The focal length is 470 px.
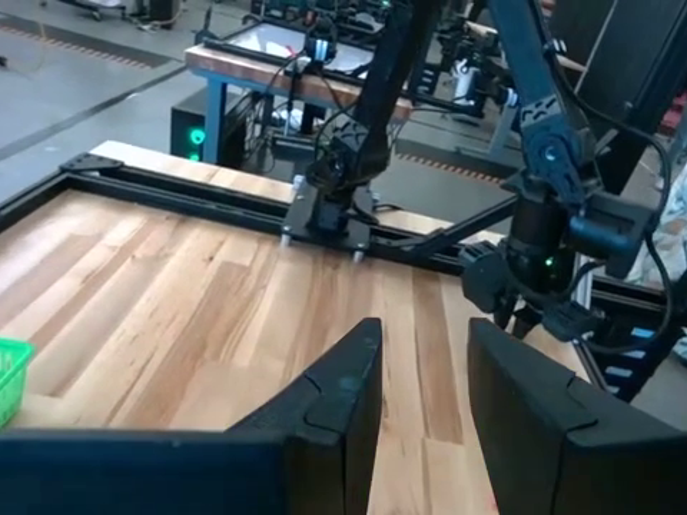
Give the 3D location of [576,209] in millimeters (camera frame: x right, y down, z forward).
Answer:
(229, -47, 436)

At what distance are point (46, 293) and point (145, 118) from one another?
3.092m

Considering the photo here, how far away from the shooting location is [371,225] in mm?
721

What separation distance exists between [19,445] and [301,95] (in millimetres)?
1651

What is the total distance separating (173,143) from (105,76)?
217.8cm

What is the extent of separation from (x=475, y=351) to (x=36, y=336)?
481mm

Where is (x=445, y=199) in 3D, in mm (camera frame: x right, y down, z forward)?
(722, -406, 3210)

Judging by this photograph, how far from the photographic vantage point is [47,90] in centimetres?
329.3

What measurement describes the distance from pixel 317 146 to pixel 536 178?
0.307 metres

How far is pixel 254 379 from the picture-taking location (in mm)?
457

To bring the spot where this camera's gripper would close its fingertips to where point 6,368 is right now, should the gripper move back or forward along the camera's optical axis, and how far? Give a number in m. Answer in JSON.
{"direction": "forward", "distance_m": 0.268}

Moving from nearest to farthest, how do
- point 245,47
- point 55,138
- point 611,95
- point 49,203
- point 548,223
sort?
point 548,223
point 611,95
point 49,203
point 245,47
point 55,138

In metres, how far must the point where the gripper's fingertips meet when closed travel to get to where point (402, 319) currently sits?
0.482

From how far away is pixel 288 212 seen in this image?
70.6 cm

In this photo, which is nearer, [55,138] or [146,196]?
[146,196]

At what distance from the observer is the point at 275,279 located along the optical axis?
60.2cm

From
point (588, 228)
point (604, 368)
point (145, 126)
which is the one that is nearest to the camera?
point (588, 228)

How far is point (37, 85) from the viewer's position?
335.1cm

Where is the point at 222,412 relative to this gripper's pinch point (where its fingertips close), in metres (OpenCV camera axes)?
(-0.126, 0.118, 0.312)

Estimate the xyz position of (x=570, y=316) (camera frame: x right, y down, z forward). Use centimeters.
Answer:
(23.9, 6.3, 46.8)

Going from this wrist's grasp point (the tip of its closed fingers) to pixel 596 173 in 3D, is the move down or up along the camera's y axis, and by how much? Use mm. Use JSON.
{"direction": "up", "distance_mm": 103}

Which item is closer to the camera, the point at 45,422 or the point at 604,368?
the point at 45,422

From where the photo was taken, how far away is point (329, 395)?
68 millimetres

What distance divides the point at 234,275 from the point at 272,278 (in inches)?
1.86

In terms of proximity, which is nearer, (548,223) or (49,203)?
(548,223)

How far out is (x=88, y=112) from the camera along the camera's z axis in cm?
313.1

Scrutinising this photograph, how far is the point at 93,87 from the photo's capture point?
353.2 centimetres
